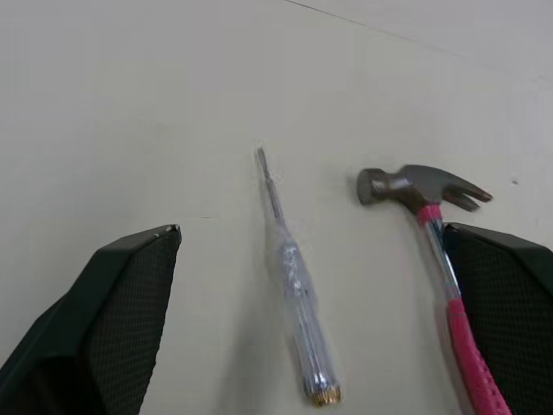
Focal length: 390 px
How far do you reckon pixel <235, 359> is from pixel <452, 402> (millimetres)? Roughly is fine. approx. 93 millimeters
closer one? pixel <452, 402> / pixel <166, 256> pixel <166, 256>
Depth check: which is nearer the camera, pixel <235, 359> or pixel <525, 394>? pixel <525, 394>
How far is pixel <278, 262> from where the picture was taken (millimetres)? Roughly is fine. approx. 184 millimeters
How far away from the viewer does pixel <118, 290> sit (millimetres)? Roughly is fine. approx. 67 millimeters
How far does the camera sit from pixel <471, 282> (millimetres)? Roughly is fine. approx. 88 millimeters
How much distance lies between pixel <278, 262> and pixel <118, 290>, point to point (millimetres)? Roughly is fine. approx. 120 millimeters
What distance separates pixel <166, 256> from pixel <471, 282> (millimetres)? Roughly is fine. approx. 72 millimeters
